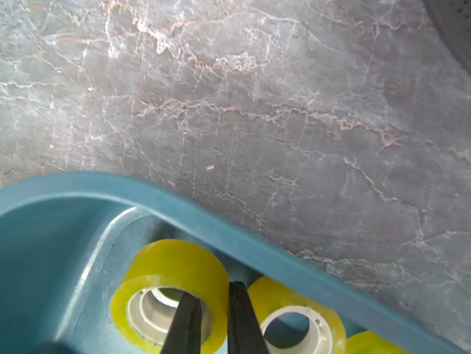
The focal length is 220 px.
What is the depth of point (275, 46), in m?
0.112
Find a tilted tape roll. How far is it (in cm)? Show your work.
Pixel: (175, 260)
Edges: (113, 295), (227, 300)
Size in the image = √((227 - 113)² + (300 - 295)²) = 114 px
Physical size ≈ 4.4 cm
Depth = focal length · physical size / size in the image = 220 · 4.4 / 114 = 8.5 cm
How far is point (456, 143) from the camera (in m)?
0.113
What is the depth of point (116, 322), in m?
0.090
